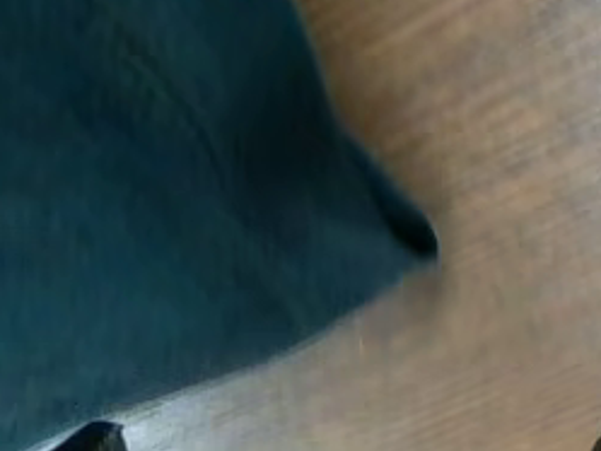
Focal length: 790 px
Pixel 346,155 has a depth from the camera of 109 millimetres.
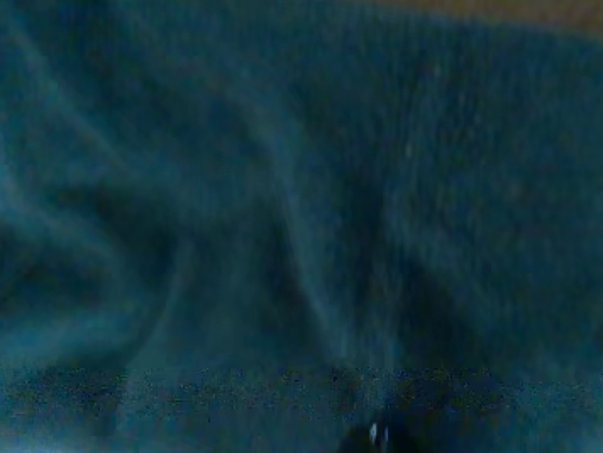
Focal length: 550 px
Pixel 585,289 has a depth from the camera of 108 millimetres.
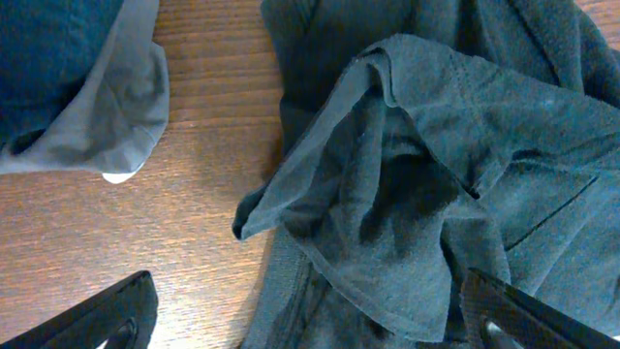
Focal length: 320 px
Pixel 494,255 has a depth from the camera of 159 millimetres.
